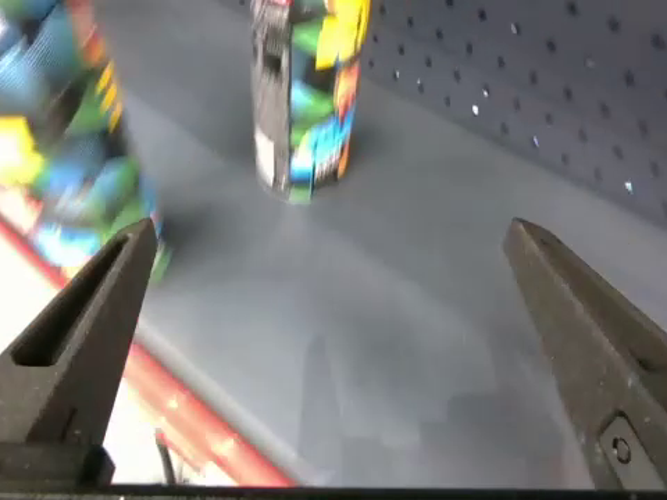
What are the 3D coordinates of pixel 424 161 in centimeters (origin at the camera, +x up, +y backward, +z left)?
(7.0, -37.5, -7.1)

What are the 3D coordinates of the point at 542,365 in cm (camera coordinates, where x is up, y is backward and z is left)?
(-7.0, -28.9, -12.5)

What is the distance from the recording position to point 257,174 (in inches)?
13.64

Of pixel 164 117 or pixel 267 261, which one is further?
pixel 164 117

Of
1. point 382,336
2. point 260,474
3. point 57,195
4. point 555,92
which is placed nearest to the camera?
point 57,195

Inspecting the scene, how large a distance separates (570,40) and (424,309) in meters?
0.210

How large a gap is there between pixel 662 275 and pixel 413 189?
7.12 inches

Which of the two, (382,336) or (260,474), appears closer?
(260,474)

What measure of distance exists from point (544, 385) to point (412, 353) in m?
0.078

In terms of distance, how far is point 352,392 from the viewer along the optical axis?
263 mm

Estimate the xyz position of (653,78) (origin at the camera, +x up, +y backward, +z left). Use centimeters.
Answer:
(11.1, -31.7, -20.5)

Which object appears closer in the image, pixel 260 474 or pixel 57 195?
pixel 57 195

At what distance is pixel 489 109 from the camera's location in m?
0.385

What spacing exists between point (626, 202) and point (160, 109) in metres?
0.380

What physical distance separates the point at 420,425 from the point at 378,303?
7.6cm

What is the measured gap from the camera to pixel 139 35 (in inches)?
17.04

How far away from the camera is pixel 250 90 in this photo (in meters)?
0.399

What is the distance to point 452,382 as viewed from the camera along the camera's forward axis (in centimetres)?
27.5

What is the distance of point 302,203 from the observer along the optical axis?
0.335 m

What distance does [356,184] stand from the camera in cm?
35.2

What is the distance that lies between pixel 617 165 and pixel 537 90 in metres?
0.082

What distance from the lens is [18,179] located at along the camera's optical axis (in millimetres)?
167

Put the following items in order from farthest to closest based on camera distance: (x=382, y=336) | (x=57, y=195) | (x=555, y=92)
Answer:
(x=555, y=92), (x=382, y=336), (x=57, y=195)
